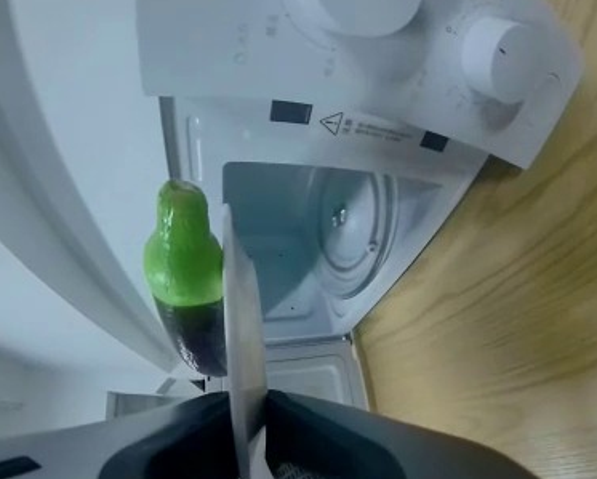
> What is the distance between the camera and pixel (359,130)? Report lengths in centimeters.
14.5 cm.
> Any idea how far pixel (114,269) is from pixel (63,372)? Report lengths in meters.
2.122 m.
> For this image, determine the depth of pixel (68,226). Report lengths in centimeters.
52.6 cm.
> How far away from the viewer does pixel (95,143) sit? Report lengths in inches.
15.3 in.
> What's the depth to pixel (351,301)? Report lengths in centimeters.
33.9 cm.
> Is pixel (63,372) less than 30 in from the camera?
No.
